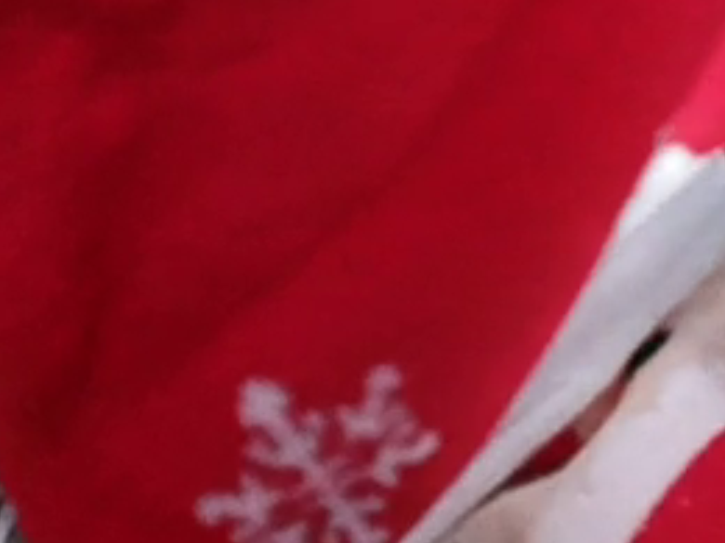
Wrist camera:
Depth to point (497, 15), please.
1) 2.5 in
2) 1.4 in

1

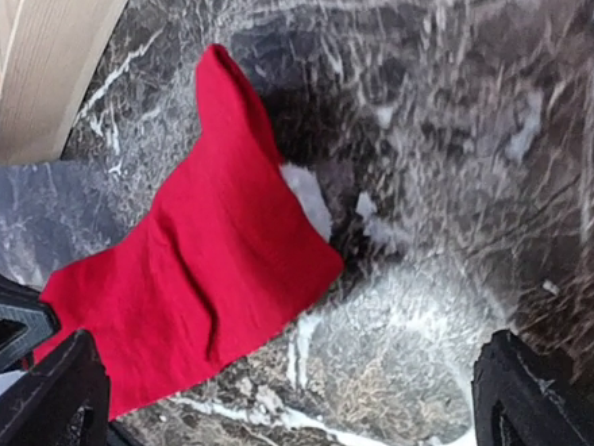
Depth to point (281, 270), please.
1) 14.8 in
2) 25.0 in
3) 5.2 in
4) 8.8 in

3

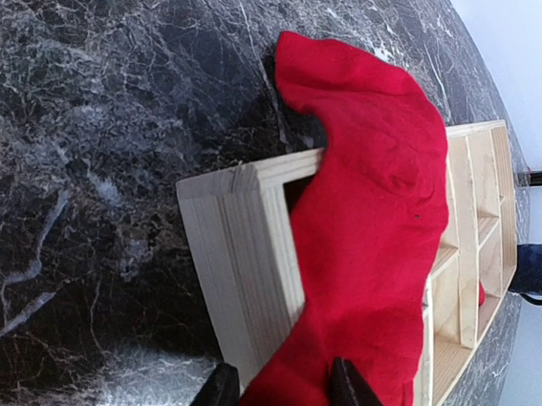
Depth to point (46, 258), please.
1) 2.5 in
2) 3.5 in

2

